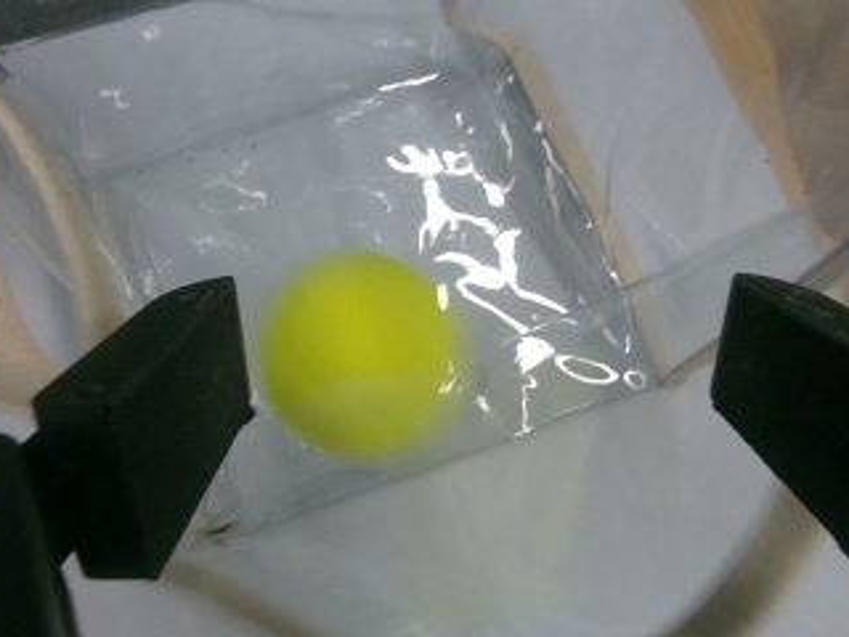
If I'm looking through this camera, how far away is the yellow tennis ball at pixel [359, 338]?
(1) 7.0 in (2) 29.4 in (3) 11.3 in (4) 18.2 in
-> (3) 11.3 in
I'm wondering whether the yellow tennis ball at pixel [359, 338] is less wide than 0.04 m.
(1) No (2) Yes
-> (1) No
